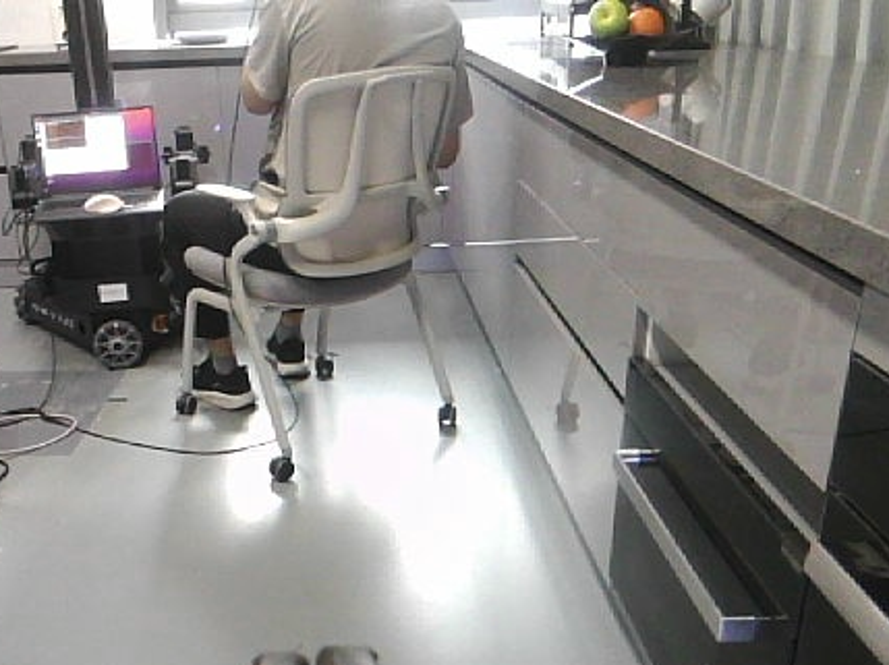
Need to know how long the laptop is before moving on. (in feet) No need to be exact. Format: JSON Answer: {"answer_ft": 1}
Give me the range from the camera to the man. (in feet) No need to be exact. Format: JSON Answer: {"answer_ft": 7}
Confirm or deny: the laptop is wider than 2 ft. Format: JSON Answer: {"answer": false}
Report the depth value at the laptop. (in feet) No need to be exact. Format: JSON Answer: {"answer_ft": 10}
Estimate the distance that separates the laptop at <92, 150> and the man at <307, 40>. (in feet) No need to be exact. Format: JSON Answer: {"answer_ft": 4}
